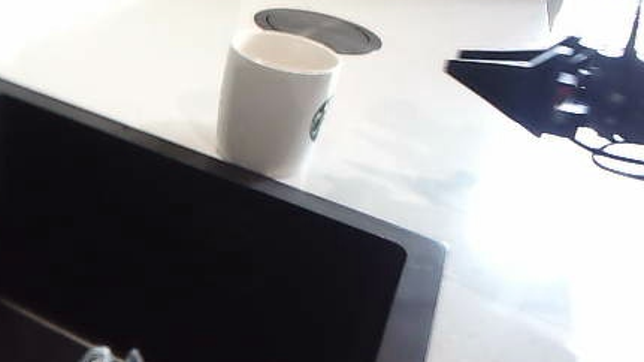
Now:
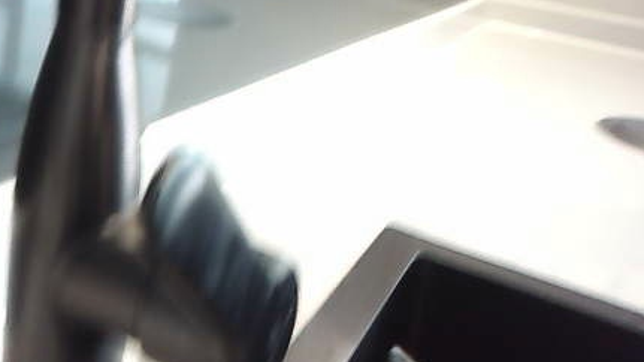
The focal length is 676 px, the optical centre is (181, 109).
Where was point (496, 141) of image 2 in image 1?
[153, 22]
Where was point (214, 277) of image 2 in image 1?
out of view
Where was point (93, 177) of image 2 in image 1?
out of view
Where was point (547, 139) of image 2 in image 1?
[199, 22]
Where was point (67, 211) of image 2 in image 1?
out of view
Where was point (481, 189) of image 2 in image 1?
[99, 54]
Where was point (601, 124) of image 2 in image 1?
[262, 12]
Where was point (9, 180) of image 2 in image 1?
out of view
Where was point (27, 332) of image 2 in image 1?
out of view
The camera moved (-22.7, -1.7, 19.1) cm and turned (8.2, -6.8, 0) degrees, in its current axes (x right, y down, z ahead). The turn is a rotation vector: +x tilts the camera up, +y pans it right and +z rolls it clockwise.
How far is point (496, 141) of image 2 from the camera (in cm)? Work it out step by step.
Match in image 1: (153, 22)
Lens distortion: small
Corrected for the turn = (153, 22) rotated by (-8.2, 6.8, 0) degrees = (233, 119)
Disparity in x = 233 - 496 = -263 px
Pixels from centre = 233 - 181 = 52 px
Depth = (focal length * move right - pixels from centre * move ahead) / disparity = (676 * (-22.7) - 52 * 19.1) / (-263) = (-15345.2 - 993.2) / (-263) = -16338.4 / (-263) = 62.1 cm
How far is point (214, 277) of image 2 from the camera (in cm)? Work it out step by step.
Match in image 1: out of view, so can't triangulate
Depth: about 14.7 cm
